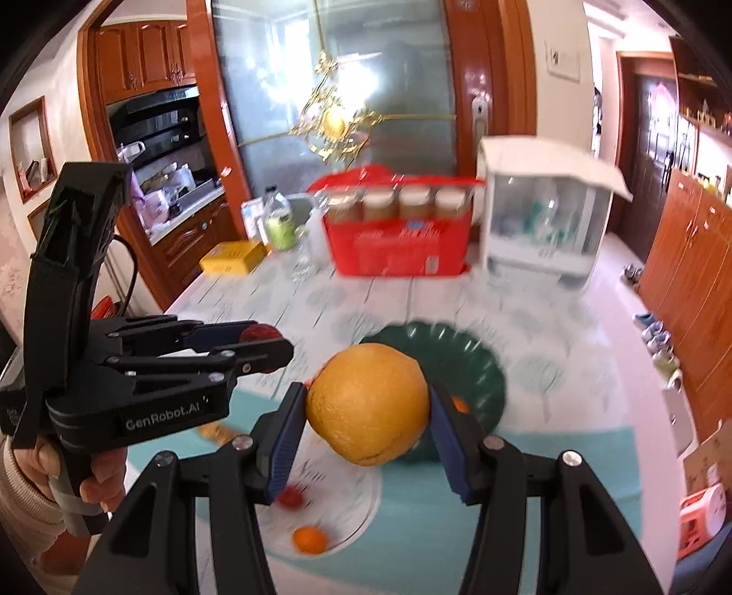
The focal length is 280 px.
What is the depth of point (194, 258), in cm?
146.1
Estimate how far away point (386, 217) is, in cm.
49.7
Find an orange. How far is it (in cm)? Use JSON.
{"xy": [311, 540], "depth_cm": 22.6}
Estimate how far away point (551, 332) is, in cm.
43.0
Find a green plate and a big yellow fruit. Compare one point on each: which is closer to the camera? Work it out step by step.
Green plate: pixel (453, 358), depth ≈ 41.3 cm
Big yellow fruit: pixel (367, 403), depth ≈ 10.0 cm
Comparison: 10.0 < 41.3
Closer to the camera: big yellow fruit
